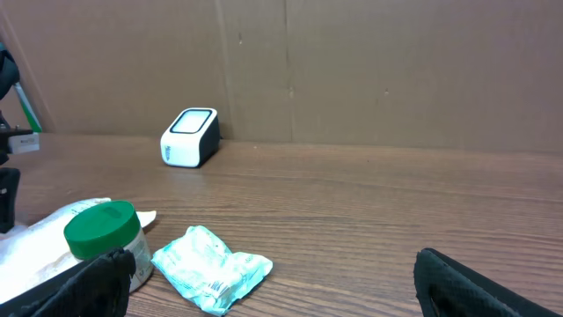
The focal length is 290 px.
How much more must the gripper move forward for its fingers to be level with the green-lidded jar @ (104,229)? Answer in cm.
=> Roughly 15.0 cm
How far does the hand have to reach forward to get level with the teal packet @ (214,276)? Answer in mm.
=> Roughly 144 mm
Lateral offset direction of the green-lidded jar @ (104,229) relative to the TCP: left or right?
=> Left
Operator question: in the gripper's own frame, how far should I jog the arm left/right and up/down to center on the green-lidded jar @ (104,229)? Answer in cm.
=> Left 17.2 cm, down 10.9 cm
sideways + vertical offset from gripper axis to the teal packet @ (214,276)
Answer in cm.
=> Left 6.8 cm, down 16.2 cm
